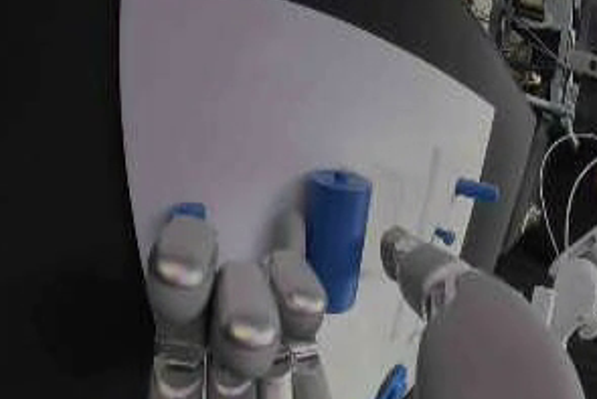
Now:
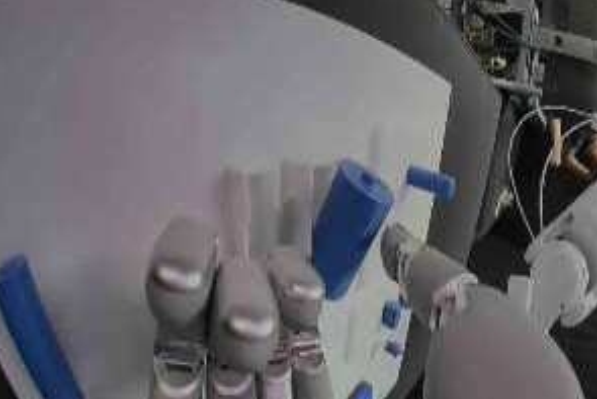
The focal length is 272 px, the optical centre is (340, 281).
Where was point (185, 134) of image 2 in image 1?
[312, 129]
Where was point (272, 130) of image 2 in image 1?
[367, 136]
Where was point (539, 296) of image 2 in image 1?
[558, 309]
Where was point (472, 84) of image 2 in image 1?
[508, 101]
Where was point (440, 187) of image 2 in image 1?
[481, 194]
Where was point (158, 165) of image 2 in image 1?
[292, 149]
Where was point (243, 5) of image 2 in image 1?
[357, 36]
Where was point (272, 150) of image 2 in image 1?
[365, 152]
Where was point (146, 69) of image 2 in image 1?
[291, 74]
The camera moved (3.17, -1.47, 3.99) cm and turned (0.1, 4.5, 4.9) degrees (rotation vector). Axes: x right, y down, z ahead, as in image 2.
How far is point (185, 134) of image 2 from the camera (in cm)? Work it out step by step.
Same point in image 1: (312, 129)
Lens distortion: too large to triangulate
Estimated depth: about 9.3 cm
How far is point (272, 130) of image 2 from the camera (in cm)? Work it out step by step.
Same point in image 1: (367, 136)
Lens distortion: too large to triangulate
Estimated depth: about 12.4 cm
